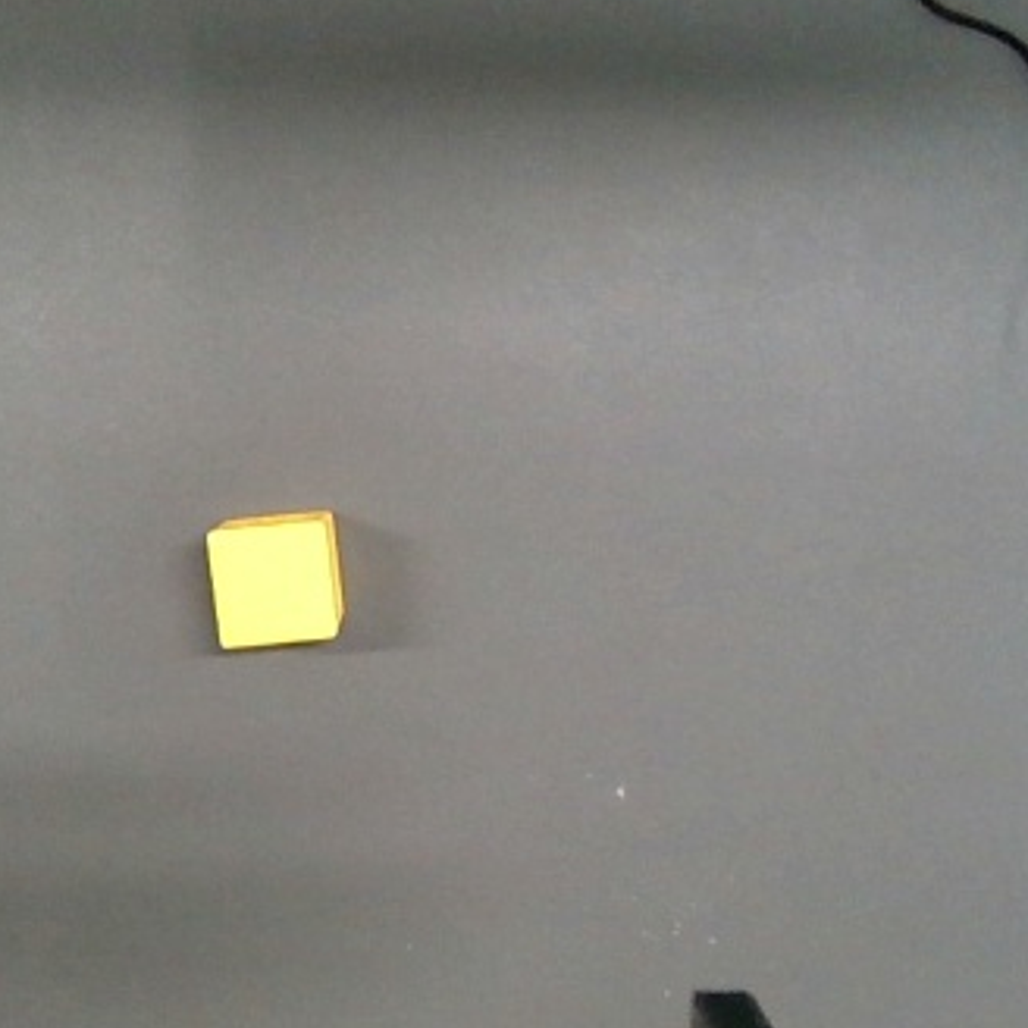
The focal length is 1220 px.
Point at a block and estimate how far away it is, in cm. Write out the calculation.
Pixel: (274, 568)
Edge pixels: (269, 515), (282, 643)
Span in the image = sqrt((282 - 269)^2 + (643 - 515)^2) = 129 px
True span: about 5.3 cm
Depth = focal length * true span / span in the image = 1220 * 5.3 / 129 = 50.1 cm
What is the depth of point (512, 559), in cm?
55.2
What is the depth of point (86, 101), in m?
0.524
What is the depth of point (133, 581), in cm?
55.4
